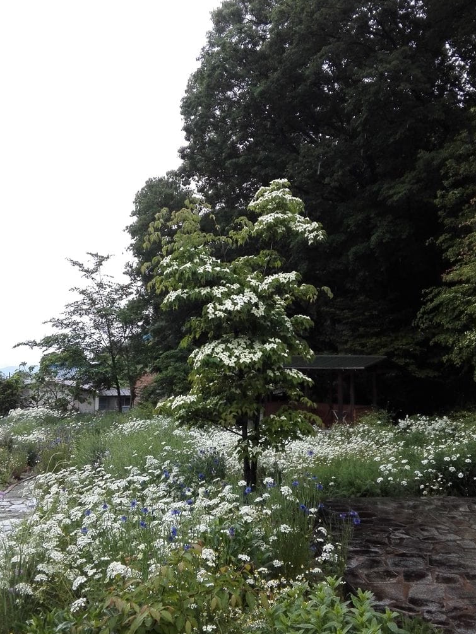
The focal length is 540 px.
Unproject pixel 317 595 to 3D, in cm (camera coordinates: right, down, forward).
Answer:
(41, 143, 281)

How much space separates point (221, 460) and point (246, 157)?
12.9 metres

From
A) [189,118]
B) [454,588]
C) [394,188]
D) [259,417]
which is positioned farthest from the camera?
[189,118]

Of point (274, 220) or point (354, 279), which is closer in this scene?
point (274, 220)

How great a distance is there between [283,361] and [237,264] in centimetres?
129

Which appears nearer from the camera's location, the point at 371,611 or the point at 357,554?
the point at 371,611

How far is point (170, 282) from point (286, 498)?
2637 millimetres

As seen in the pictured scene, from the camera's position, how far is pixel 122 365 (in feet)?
51.5

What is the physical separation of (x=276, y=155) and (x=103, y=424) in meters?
10.1

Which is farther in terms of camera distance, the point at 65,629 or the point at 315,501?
the point at 315,501

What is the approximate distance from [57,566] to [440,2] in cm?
1640

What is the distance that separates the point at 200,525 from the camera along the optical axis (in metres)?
3.73

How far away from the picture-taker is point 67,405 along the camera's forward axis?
1600 cm

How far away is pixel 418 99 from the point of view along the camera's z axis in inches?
617

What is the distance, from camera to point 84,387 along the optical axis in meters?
15.5

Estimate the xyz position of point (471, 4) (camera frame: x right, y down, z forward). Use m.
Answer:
(6.25, -8.37, 14.40)

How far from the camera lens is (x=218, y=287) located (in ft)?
19.0

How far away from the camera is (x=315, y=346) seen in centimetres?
1885

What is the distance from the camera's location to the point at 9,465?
386 inches

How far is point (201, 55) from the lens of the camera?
20627mm

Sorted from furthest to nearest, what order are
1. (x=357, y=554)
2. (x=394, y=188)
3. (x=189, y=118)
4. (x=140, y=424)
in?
(x=189, y=118), (x=394, y=188), (x=140, y=424), (x=357, y=554)

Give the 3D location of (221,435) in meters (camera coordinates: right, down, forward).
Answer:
(-0.26, 1.88, 8.64)

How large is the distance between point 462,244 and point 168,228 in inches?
413
